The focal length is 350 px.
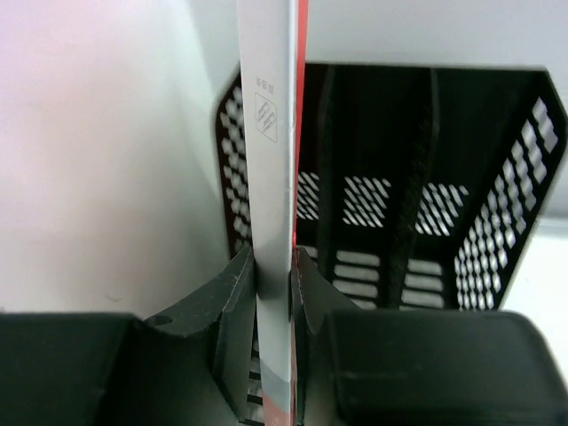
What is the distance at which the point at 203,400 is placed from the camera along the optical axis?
6.2cm

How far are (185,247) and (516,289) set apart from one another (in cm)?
41.6

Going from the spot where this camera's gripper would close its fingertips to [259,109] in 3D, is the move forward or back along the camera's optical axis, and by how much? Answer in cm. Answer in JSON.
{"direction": "back", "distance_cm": 5.6}

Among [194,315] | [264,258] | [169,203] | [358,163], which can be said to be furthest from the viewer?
[169,203]

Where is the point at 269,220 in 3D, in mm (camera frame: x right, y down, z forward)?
(-6, 1, 113)

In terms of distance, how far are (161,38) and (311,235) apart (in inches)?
10.49

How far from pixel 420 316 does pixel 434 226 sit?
39.5 cm

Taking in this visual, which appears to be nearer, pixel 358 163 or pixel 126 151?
pixel 126 151

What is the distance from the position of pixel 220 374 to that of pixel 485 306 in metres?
0.36

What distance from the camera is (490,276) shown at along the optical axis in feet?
1.10

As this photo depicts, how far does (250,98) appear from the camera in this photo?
9.2cm

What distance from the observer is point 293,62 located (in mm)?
86

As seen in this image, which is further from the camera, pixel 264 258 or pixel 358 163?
pixel 358 163

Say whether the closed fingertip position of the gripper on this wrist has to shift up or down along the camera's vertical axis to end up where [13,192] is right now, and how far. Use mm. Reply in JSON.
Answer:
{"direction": "up", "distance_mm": 32}

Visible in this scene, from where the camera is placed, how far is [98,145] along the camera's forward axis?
0.899 ft

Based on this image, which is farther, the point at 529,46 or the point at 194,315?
the point at 529,46

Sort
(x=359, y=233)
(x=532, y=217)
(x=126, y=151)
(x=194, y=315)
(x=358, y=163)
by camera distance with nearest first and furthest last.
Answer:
1. (x=194, y=315)
2. (x=532, y=217)
3. (x=126, y=151)
4. (x=358, y=163)
5. (x=359, y=233)

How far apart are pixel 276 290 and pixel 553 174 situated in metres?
0.24

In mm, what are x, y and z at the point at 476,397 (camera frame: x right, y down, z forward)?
(16, 15, 29)

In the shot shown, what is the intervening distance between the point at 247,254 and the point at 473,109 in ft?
0.81

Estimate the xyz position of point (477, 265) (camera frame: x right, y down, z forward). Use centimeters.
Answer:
(20.0, 5.0, 36.0)

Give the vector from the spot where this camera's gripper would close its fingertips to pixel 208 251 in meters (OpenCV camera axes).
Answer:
(-0.102, 0.030, 0.330)

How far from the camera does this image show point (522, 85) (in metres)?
0.26

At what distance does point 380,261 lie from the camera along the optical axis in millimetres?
435

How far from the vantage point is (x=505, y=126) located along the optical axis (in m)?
0.28

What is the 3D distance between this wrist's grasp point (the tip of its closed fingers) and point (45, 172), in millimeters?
180

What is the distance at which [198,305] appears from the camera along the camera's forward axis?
0.08 meters
